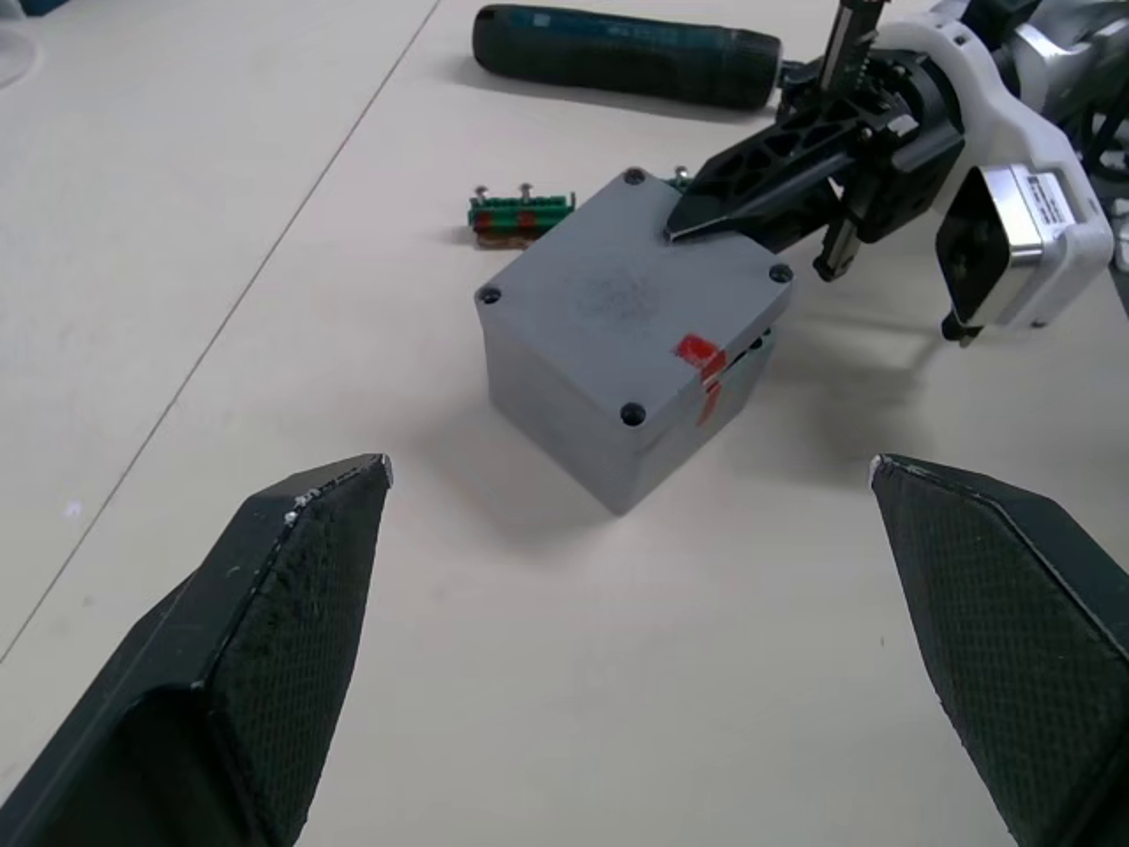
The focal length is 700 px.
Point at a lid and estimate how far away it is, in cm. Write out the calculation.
Pixel: (627, 292)
Edges: (550, 232), (725, 363)
Size in pixels = sqrt((725 - 550)^2 + (363 - 232)^2) = 219 px
Physical size ≈ 7.2 cm
Distance = focal length * physical size / size in pixels = 700 * 7.2 / 219 = 23.0 cm
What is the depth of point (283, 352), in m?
0.275
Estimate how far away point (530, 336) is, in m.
0.211
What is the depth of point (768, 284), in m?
0.216
